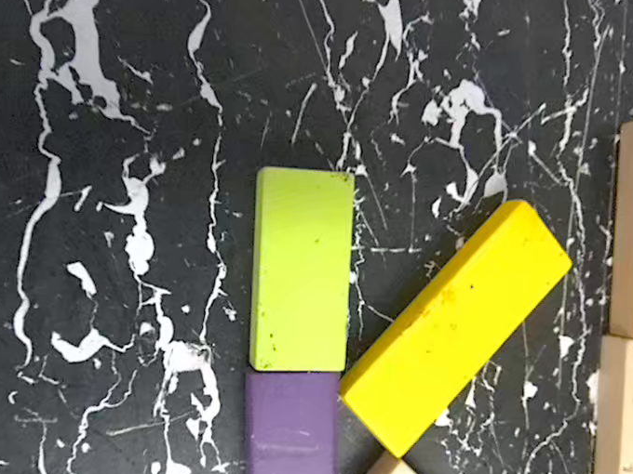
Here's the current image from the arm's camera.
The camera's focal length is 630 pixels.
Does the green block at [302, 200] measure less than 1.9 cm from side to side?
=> No
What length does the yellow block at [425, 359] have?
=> It comes to about 9.0 cm.
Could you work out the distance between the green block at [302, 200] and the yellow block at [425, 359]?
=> It's about 6.5 cm.
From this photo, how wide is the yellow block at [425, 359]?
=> That'd be about 3.3 cm.
